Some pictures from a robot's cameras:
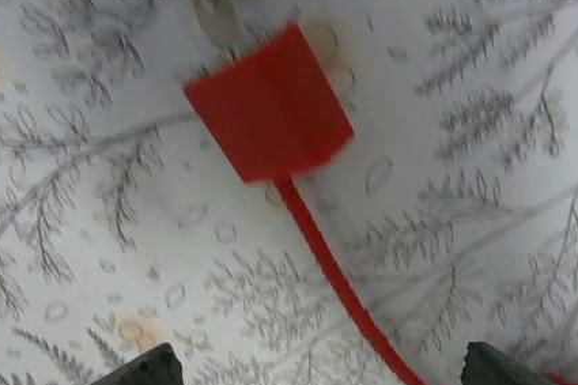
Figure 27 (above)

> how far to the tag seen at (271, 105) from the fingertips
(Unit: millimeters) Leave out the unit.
62
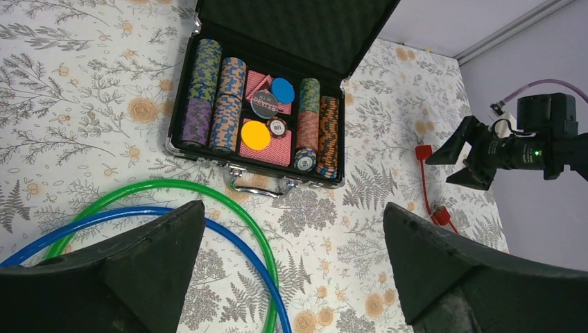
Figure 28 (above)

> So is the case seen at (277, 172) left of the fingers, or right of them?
left
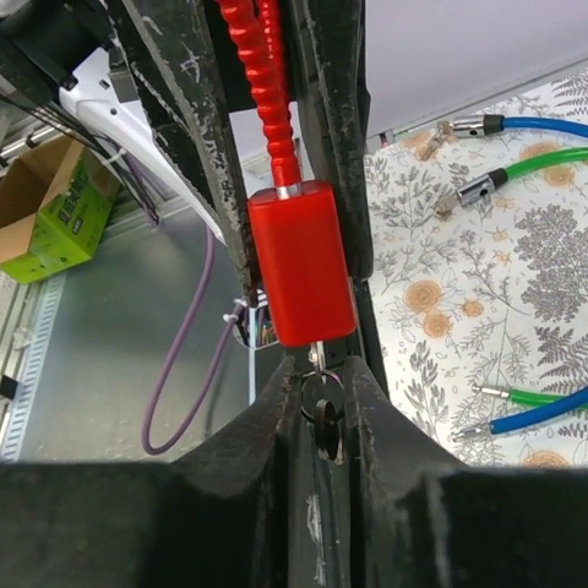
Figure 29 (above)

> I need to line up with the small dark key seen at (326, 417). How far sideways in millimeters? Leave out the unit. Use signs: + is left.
-1
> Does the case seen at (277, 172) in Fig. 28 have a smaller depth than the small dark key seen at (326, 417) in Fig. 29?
nope
